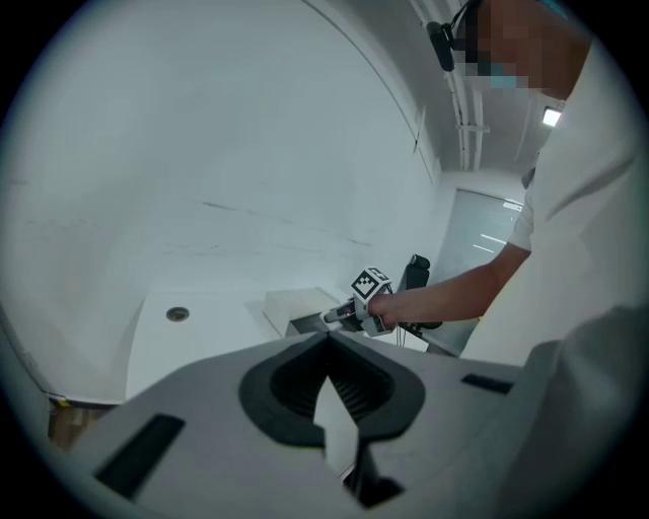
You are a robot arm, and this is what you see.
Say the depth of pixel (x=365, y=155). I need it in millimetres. Looks like 716 mm.
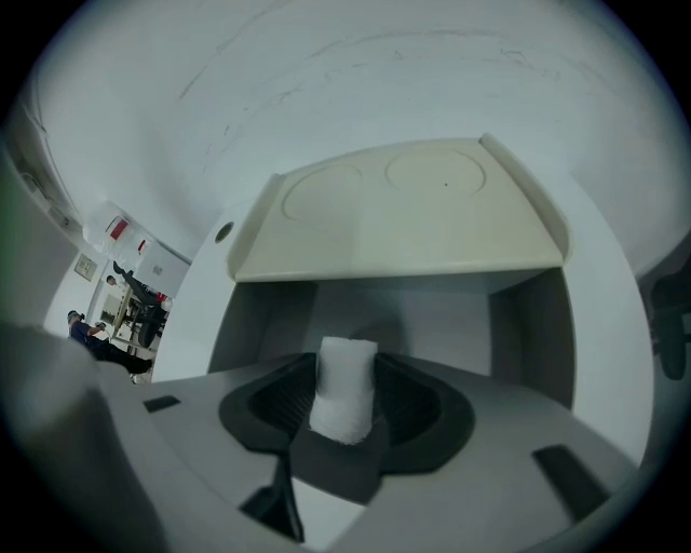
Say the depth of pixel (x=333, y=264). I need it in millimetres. Looks like 85 mm.
